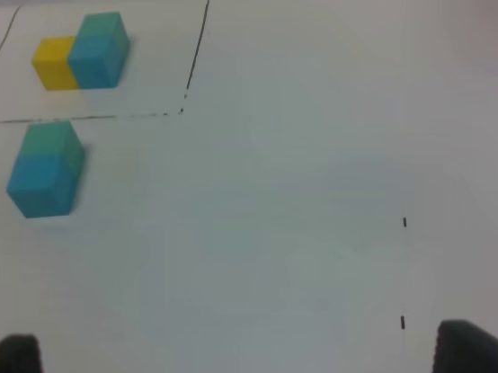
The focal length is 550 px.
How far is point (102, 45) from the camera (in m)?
0.578
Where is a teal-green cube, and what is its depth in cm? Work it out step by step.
Position in the image: (98, 24)
Edge pixels: (82, 20), (127, 38)
Span in pixels = √((127 - 82)² + (38 - 20)²) = 48 px
Real span ≈ 5.2 cm
Distance = focal length × real span / span in pixels = 550 × 5.2 / 48 = 59.6 cm
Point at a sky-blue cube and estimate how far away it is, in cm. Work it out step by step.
Position in the image: (42, 184)
Edge pixels: (7, 186), (75, 186)
Span in pixels = 75 - 7 = 68 px
Real span ≈ 5.9 cm
Distance = focal length × real span / span in pixels = 550 × 5.9 / 68 = 47.7 cm
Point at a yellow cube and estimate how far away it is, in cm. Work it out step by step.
Position in the image: (54, 71)
Edge pixels: (52, 37), (56, 89)
Span in pixels = √((56 - 52)² + (89 - 37)²) = 52 px
Real span ≈ 5.4 cm
Distance = focal length × real span / span in pixels = 550 × 5.4 / 52 = 57.1 cm
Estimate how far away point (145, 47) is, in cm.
63.2
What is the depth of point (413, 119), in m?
0.500
